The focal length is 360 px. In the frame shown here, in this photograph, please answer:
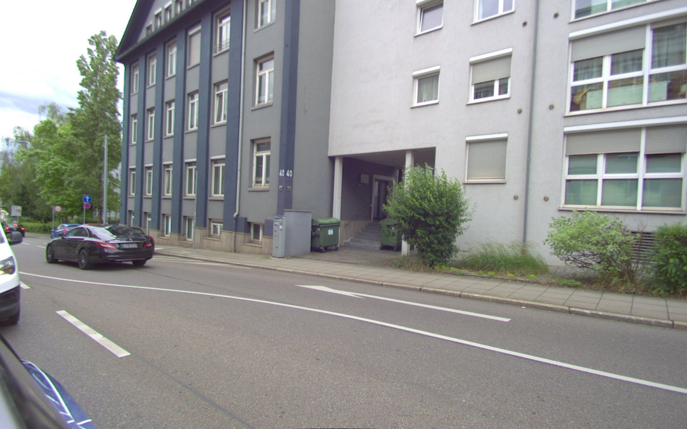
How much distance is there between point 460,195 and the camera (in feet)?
33.8

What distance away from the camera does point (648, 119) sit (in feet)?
30.8

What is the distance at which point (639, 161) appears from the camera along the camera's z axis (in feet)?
32.0

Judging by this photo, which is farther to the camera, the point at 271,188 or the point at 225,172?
the point at 225,172

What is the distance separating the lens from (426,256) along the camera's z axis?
10.9 metres

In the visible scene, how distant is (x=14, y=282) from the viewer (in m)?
4.85

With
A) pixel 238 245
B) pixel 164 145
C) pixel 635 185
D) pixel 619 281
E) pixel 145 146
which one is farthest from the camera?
pixel 145 146

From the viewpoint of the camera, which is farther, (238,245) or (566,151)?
(238,245)

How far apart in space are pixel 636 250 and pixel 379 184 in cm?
1369

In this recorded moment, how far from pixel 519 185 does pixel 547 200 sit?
0.92 meters

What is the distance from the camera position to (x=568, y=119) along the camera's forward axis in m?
10.6

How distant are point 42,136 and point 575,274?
5432 cm

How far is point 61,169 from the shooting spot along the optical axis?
129 ft

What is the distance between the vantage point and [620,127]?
32.5 feet

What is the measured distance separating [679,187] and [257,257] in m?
13.9

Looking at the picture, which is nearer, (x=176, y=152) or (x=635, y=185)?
(x=635, y=185)

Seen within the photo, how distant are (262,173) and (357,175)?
16.4ft

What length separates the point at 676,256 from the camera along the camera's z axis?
7103 millimetres

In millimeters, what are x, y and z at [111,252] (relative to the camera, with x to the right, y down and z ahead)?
(-6629, 1107, 10424)

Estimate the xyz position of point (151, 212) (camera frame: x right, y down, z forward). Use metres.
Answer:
(-12.56, -0.04, 24.02)

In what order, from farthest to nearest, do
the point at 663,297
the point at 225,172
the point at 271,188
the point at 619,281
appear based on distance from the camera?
the point at 225,172, the point at 271,188, the point at 619,281, the point at 663,297

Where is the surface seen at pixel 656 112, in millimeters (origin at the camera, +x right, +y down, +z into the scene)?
(8292, -2560, 9292)

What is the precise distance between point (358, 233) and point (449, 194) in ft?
29.1
